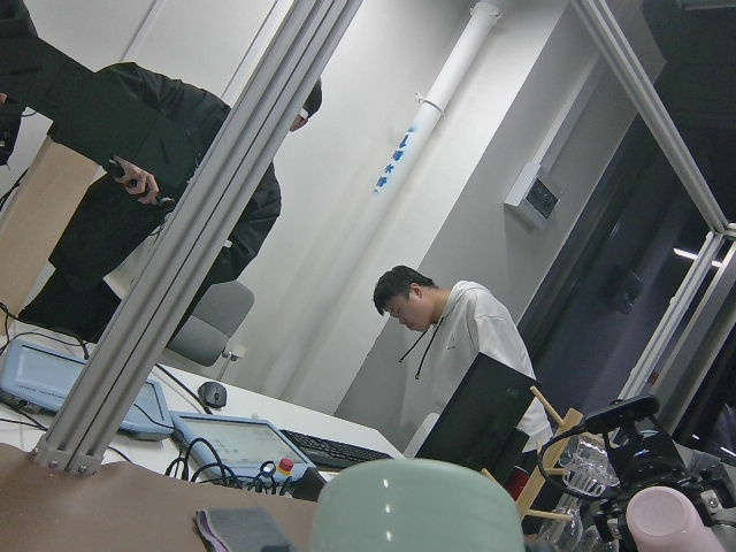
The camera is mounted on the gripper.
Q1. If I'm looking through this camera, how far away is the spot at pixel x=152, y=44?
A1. Estimated at 7.6ft.

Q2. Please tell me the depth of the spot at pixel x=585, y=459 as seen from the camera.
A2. Close to 3.1ft.

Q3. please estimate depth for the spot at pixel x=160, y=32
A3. About 7.6ft from the camera.

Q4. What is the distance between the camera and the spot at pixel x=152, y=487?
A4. Close to 2.2ft.

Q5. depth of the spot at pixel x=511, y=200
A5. That's 9.0ft.

